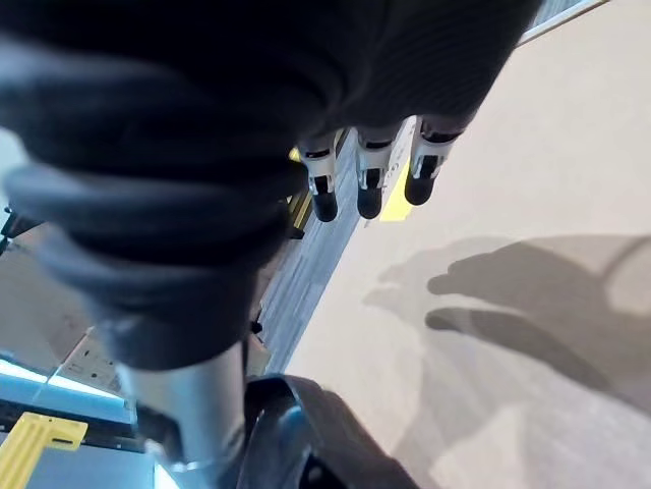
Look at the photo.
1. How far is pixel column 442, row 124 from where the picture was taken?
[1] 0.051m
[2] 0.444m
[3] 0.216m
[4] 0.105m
4
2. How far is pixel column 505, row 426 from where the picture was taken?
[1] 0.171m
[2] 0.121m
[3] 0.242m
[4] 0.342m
2
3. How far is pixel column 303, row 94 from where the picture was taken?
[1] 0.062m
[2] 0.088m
1
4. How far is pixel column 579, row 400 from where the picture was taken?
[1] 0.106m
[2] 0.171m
1
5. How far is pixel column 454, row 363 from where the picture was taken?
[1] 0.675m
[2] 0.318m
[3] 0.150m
3
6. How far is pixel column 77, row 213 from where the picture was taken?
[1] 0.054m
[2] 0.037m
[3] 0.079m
1
